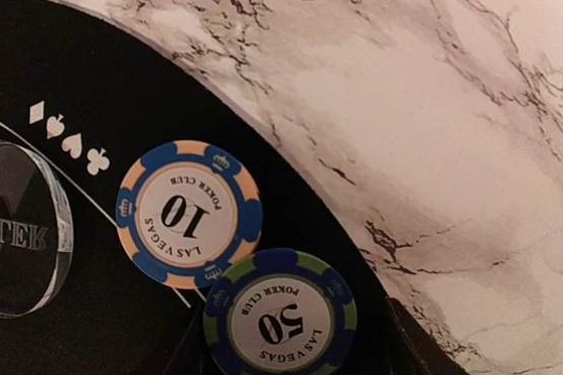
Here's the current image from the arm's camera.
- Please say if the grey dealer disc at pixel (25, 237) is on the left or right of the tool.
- left
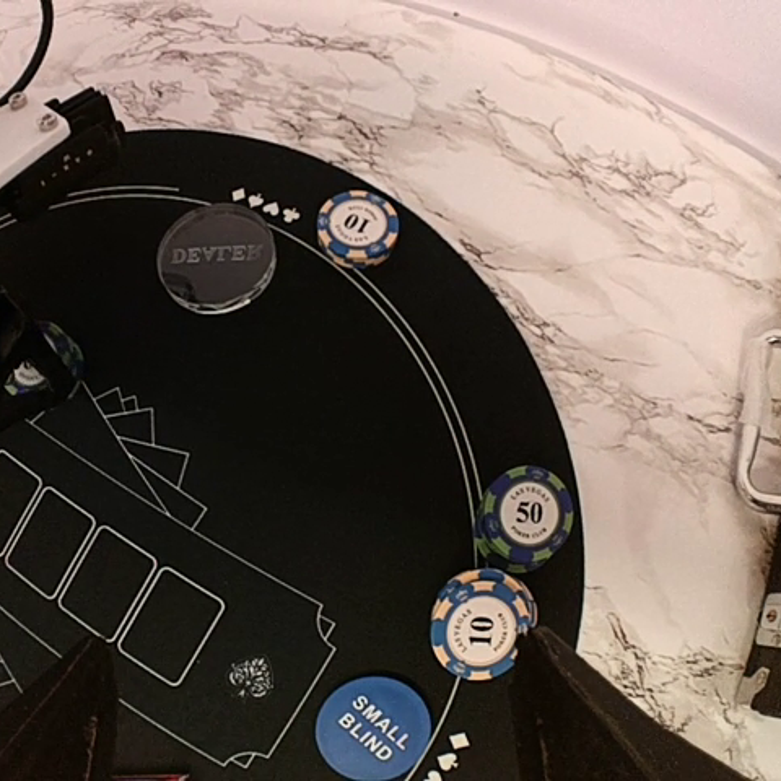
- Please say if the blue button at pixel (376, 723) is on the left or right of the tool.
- right
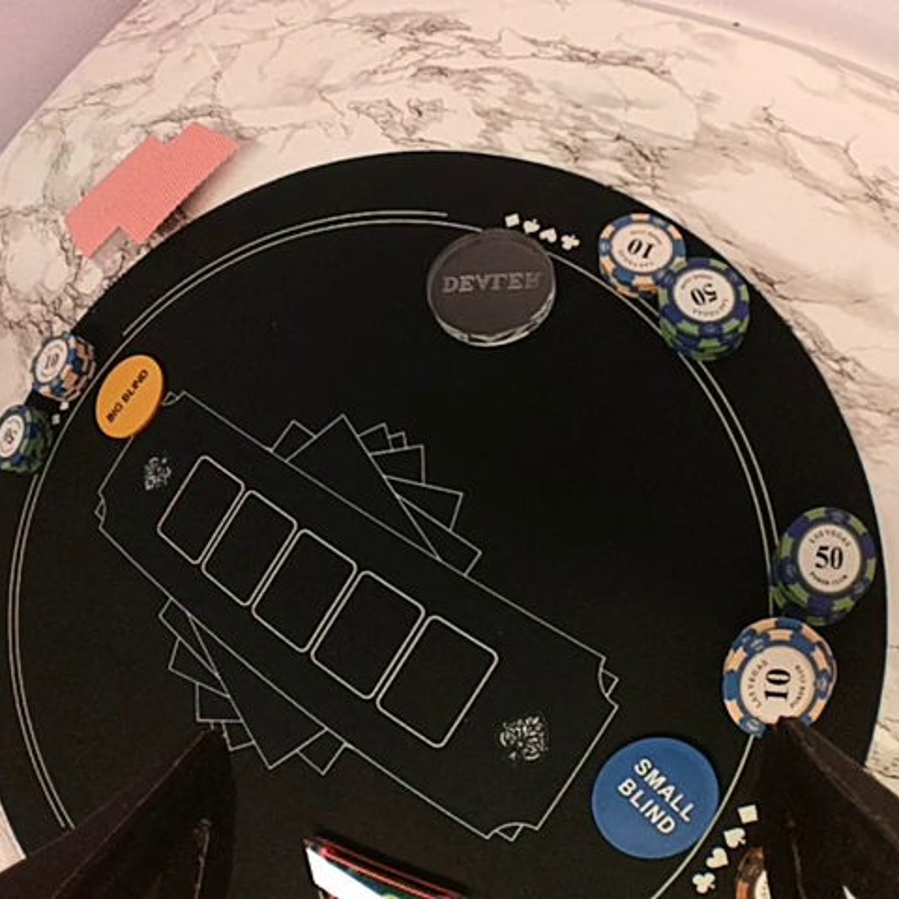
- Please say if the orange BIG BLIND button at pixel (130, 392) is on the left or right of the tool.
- left
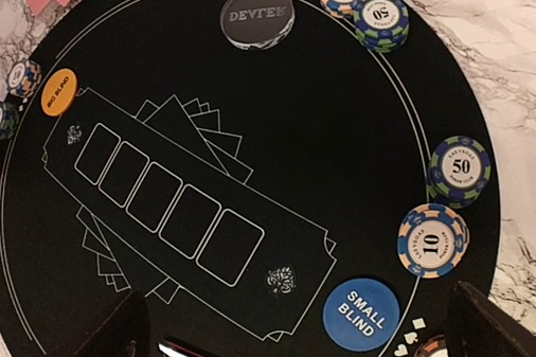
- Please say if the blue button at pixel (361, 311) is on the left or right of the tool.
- right
